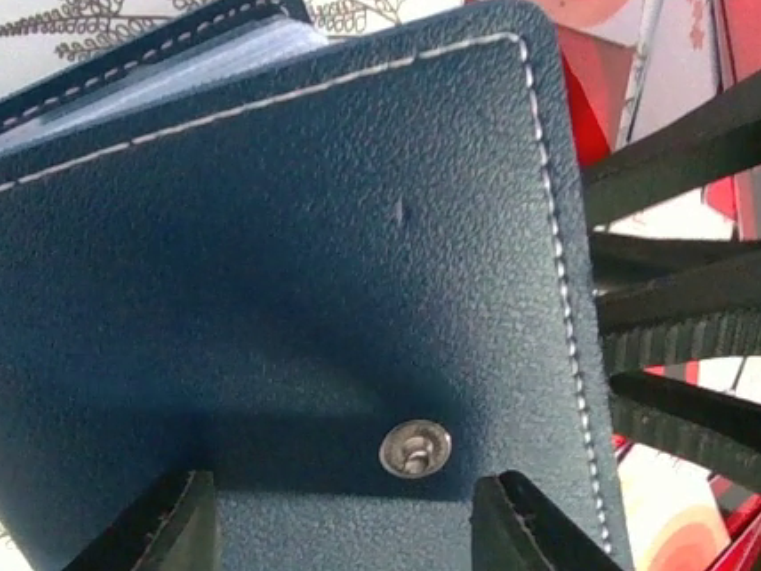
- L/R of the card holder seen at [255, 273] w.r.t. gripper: left
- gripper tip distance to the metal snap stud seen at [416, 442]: 13 mm
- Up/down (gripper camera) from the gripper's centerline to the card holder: up
